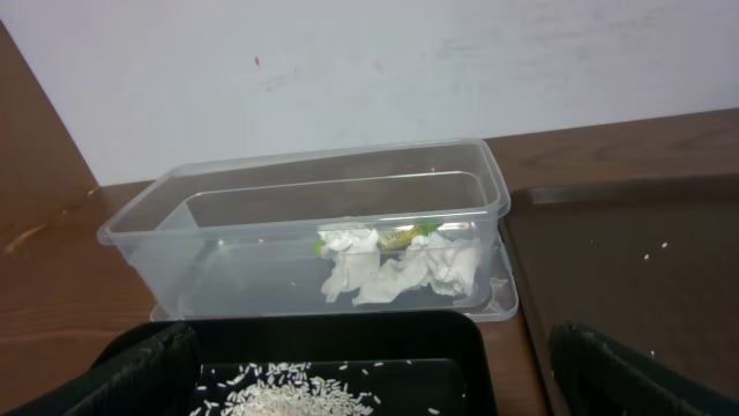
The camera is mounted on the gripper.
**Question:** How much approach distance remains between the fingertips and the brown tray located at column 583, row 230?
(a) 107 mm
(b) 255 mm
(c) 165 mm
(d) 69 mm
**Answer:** (b) 255 mm

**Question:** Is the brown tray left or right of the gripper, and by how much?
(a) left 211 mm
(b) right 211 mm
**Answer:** (b) right 211 mm

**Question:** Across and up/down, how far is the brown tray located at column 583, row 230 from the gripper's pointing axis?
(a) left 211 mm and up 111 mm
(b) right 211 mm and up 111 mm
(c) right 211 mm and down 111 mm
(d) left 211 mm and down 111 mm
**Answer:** (c) right 211 mm and down 111 mm

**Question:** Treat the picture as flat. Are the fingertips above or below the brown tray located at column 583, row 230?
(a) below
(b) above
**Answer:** (a) below

